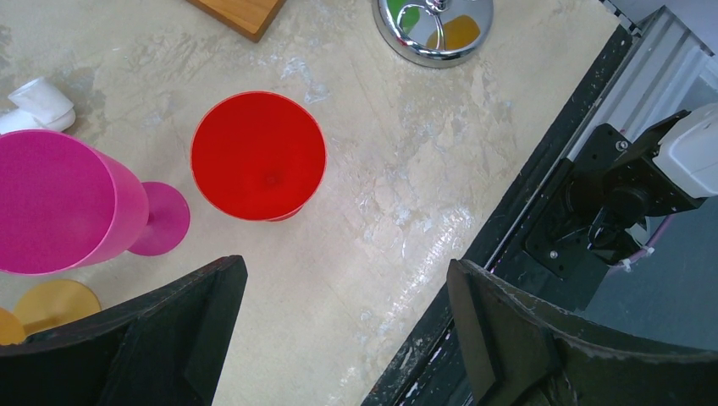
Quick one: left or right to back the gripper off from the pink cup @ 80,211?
right
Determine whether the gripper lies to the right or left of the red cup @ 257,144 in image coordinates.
right
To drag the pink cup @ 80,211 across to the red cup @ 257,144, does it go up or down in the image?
up
